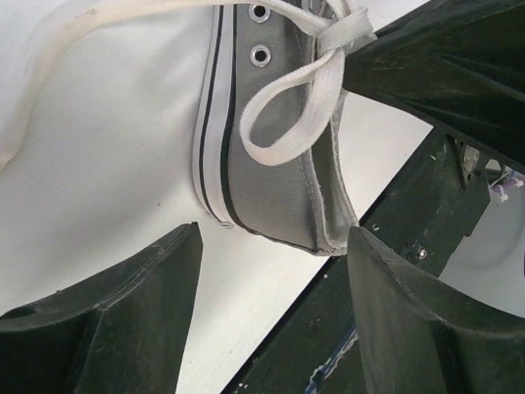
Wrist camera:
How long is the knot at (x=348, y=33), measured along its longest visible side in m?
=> 0.021 m
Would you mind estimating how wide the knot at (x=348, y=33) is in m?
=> 0.011 m
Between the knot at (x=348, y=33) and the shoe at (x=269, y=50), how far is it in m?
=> 0.035 m
